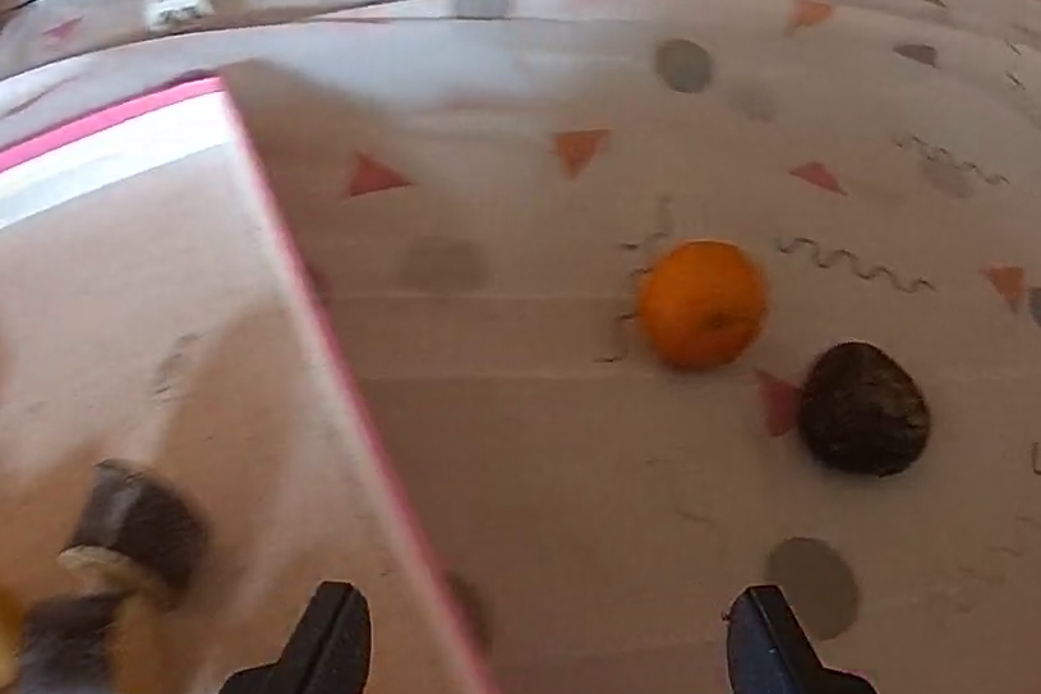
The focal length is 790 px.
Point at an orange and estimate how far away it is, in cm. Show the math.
Pixel: (704, 294)
Opposite edges: (652, 346), (752, 263)
Size in the image = √((752 − 652)² + (346 − 263)²) = 130 px
Actual size ≈ 3.9 cm
Depth = focal length × actual size / size in the image = 790 × 3.9 / 130 = 23.7 cm
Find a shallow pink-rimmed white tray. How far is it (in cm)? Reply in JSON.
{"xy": [93, 294], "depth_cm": 23.3}
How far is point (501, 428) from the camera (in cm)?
22.3
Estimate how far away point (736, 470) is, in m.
0.224
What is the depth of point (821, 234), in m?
0.292
